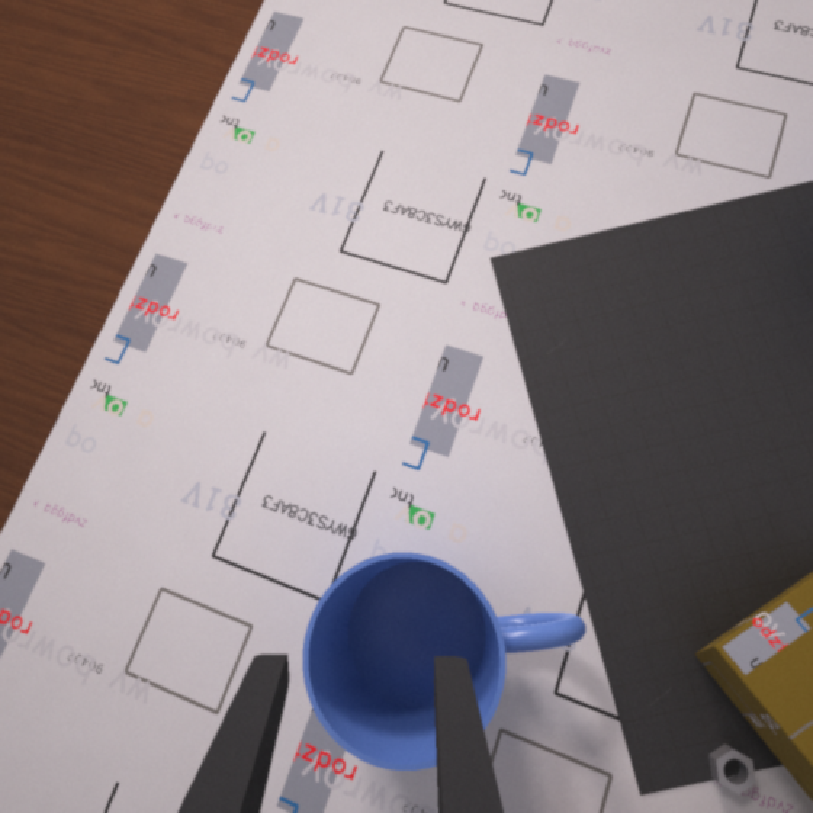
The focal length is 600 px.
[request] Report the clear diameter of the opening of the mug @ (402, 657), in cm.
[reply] 7 cm.
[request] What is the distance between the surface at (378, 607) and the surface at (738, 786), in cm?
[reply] 18 cm.
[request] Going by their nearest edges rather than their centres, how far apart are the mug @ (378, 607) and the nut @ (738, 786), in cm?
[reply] 9 cm.
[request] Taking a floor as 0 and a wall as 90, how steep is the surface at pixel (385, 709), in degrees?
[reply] 88°.
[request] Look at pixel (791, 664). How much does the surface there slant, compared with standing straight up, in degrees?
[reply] 75°.
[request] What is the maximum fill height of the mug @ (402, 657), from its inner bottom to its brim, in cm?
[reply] 8 cm.
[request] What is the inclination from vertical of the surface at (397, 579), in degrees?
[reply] 90°.
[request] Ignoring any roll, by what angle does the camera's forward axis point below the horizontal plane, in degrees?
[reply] 75°.
